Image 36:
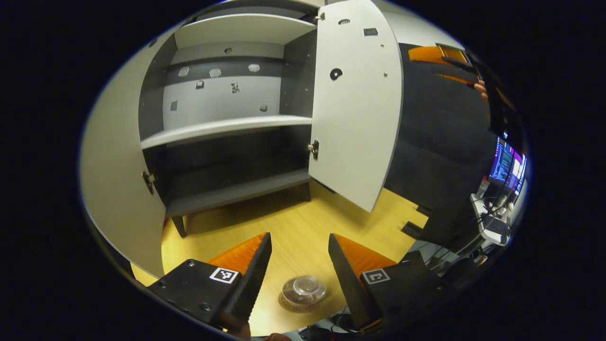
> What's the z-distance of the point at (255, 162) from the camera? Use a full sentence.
The camera sees the point at (255, 162) at a depth of 508 mm.
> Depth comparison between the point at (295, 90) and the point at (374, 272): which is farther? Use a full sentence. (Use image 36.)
Looking at the point at (295, 90) and the point at (374, 272), the one further back is the point at (295, 90).
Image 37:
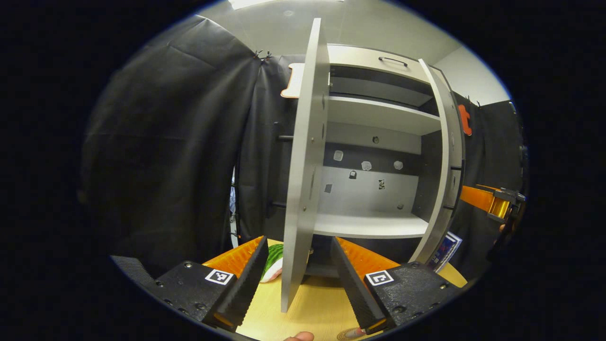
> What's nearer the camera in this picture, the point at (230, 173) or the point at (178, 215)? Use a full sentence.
Of the point at (230, 173) and the point at (178, 215), the lower depth value goes to the point at (178, 215).
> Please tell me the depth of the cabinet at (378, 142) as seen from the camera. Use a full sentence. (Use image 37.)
In camera coordinates, the cabinet at (378, 142) has a depth of 612 mm.
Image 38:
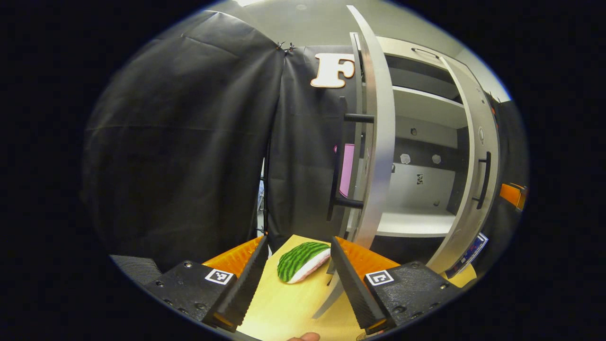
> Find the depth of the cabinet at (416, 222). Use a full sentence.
The depth of the cabinet at (416, 222) is 347 mm.
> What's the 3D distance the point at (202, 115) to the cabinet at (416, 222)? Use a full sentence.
The vector from the point at (202, 115) to the cabinet at (416, 222) has a length of 767 mm.
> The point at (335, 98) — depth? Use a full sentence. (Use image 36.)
The point at (335, 98) lies at roughly 298 mm from the camera.
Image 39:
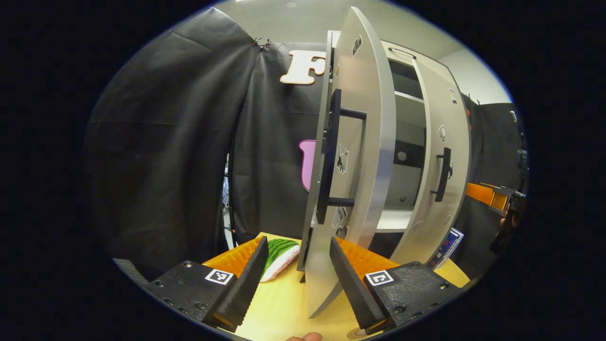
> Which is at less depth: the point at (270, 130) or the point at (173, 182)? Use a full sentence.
Of the point at (270, 130) and the point at (173, 182), the camera is closer to the point at (173, 182).
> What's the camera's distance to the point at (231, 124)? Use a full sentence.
From where the picture was taken, the point at (231, 124) is about 578 mm away.
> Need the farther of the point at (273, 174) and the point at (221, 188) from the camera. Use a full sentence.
In terms of distance to the camera, between the point at (273, 174) and the point at (221, 188) the larger belongs to the point at (273, 174).
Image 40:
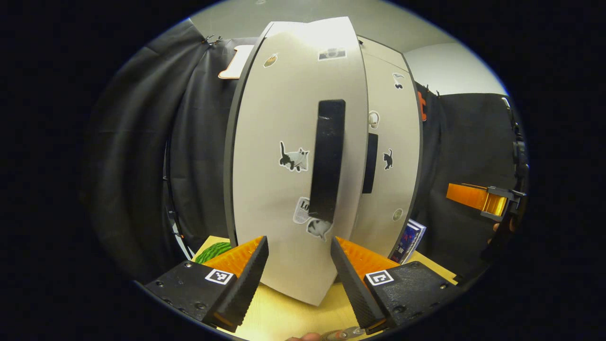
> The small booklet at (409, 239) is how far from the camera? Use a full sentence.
The small booklet at (409, 239) has a depth from the camera of 380 mm.
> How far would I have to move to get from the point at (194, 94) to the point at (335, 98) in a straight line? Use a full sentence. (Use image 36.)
The estimated distance from the point at (335, 98) to the point at (194, 94) is 502 mm.
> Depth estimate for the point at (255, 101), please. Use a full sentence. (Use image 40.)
The distance from the camera to the point at (255, 101) is 233 mm.
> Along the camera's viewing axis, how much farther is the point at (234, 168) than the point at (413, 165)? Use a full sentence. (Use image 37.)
Seen from the camera, the point at (234, 168) lies further off than the point at (413, 165) by about 139 mm.
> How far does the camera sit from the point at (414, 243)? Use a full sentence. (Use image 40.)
By my estimate, the point at (414, 243) is 372 mm from the camera.
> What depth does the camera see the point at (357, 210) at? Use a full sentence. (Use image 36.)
The camera sees the point at (357, 210) at a depth of 445 mm.
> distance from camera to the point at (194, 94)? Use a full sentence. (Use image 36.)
Looking through the camera, the point at (194, 94) is about 381 mm away.
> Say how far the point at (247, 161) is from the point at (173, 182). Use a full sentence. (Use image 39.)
Going straight from the point at (247, 161) to the point at (173, 182) covers 383 mm.
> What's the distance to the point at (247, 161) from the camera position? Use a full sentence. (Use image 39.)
The estimated depth of the point at (247, 161) from the camera is 692 mm.
